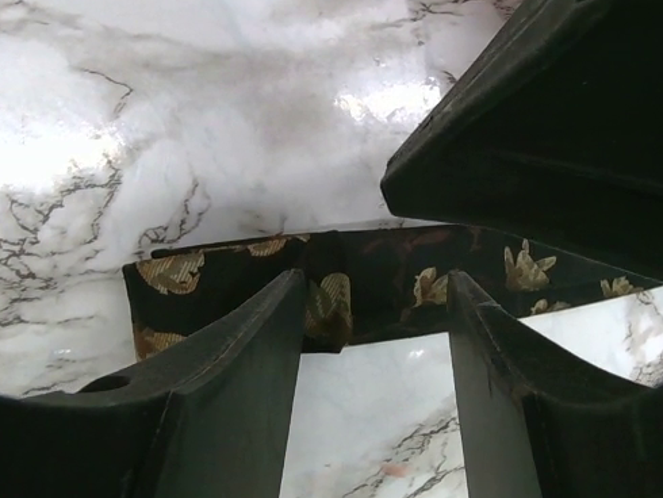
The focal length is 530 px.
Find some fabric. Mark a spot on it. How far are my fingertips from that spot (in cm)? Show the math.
Where the fingertips would meet: pixel (373, 285), depth ≈ 14.9 cm
Fabric: pixel (375, 280), depth ≈ 19.4 cm
Forward = object depth - fingertip depth = 19.4 - 14.9 = 4.5 cm
Right of the fingertips ≈ -0.1 cm
Down from the fingertips ≈ 0.4 cm
Total distance = sqrt(forward^2 + right^2 + down^2) = sqrt(4.5^2 + (-0.1)^2 + 0.4^2) = 4.5 cm
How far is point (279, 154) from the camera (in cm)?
19.0
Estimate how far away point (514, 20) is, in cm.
10.4
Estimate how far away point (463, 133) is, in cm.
10.8
